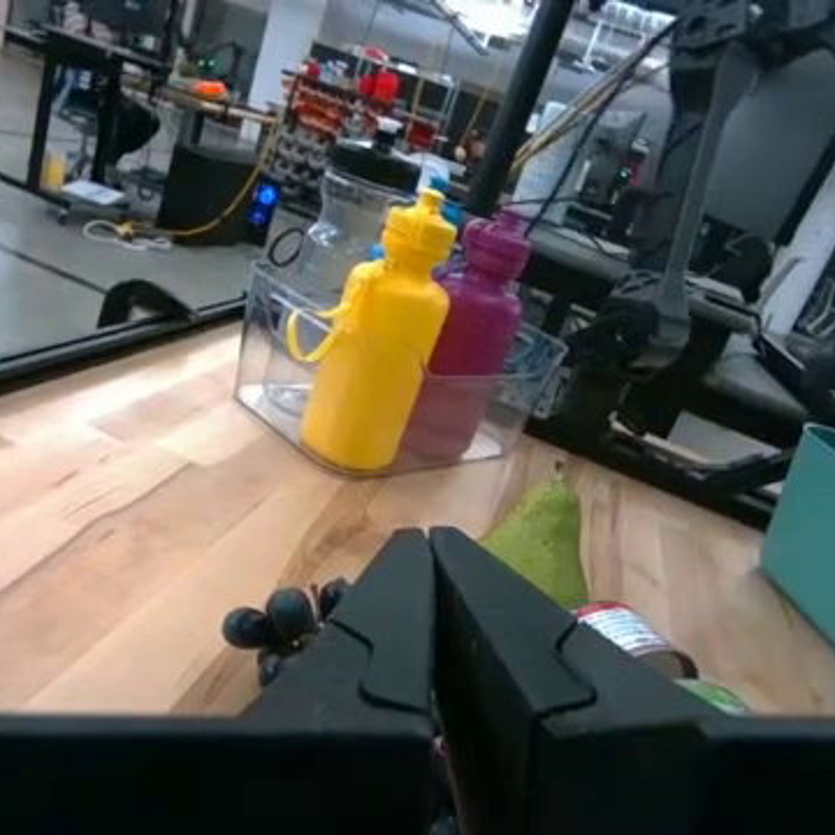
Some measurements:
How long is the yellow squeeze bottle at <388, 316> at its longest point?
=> About 0.194 meters.
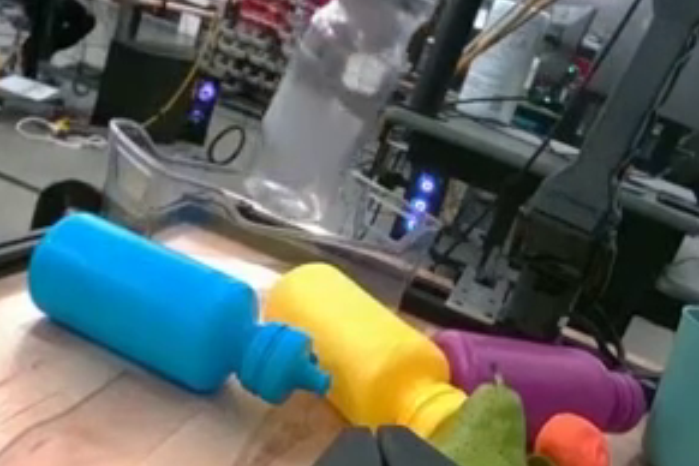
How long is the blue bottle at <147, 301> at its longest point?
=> About 0.197 meters.
